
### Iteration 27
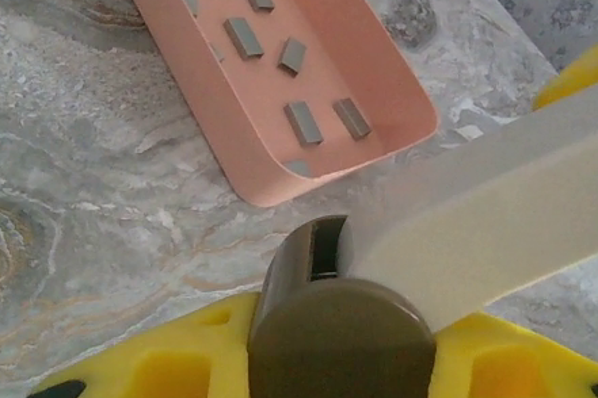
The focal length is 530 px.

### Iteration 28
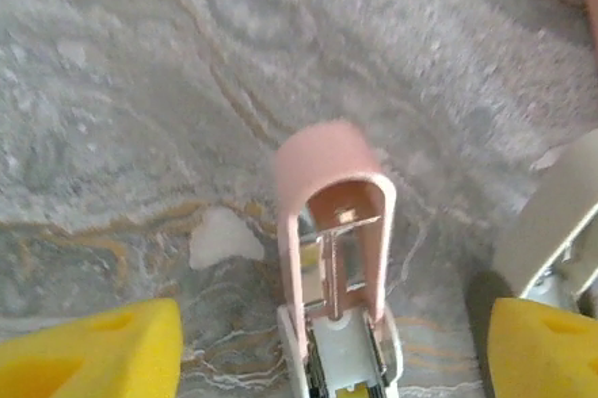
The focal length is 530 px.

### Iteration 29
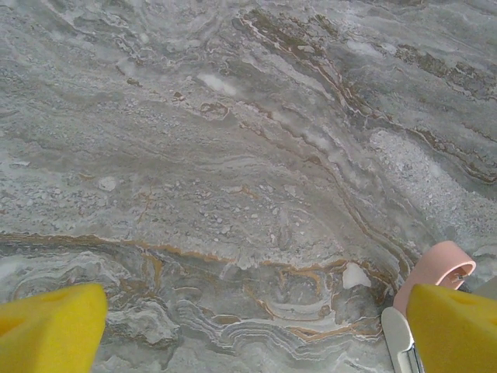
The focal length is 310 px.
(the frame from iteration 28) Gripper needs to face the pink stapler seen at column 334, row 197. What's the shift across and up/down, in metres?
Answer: left 0.000, up 0.015
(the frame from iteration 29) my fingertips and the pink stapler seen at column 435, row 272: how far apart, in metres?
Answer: 0.118
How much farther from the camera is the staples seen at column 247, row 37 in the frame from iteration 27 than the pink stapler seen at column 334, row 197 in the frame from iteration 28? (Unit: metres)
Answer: 0.203
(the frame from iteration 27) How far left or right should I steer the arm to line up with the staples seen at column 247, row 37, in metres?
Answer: left 0.050
